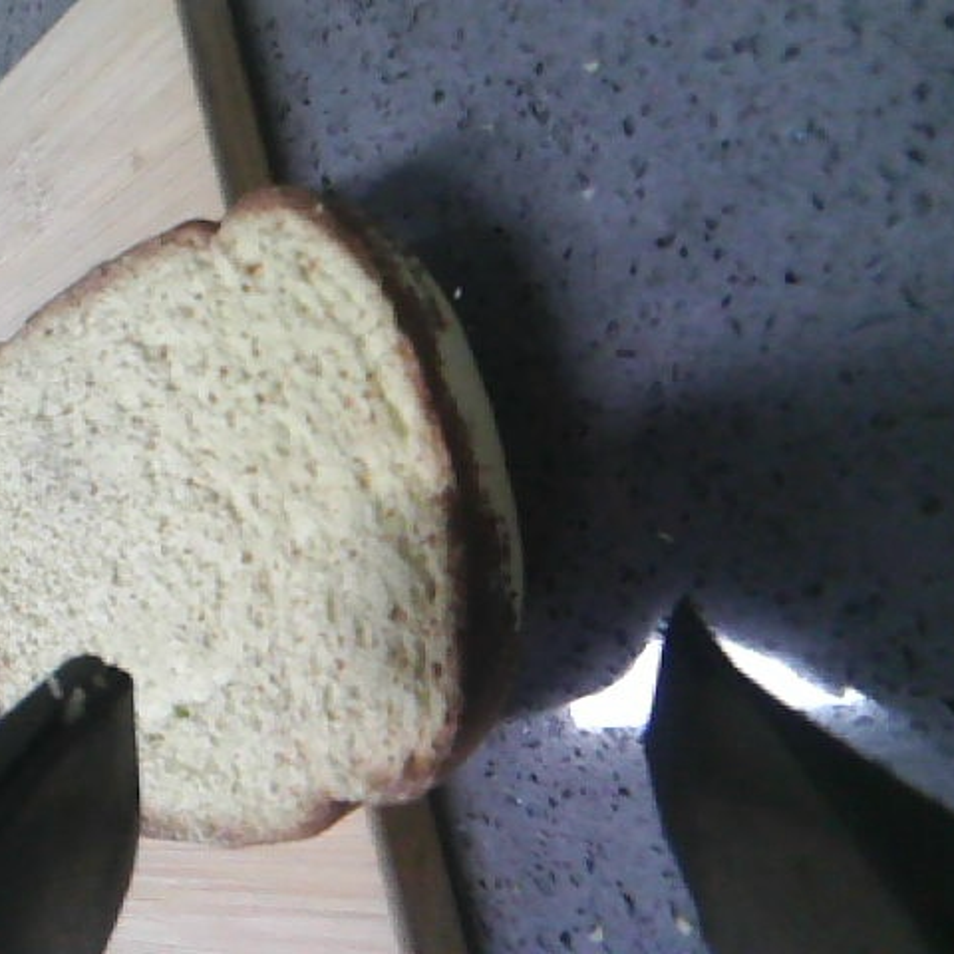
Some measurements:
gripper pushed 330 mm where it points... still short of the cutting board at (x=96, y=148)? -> no
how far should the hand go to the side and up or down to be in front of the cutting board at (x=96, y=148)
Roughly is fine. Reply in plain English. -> That's 65 mm to the left and 58 mm up.
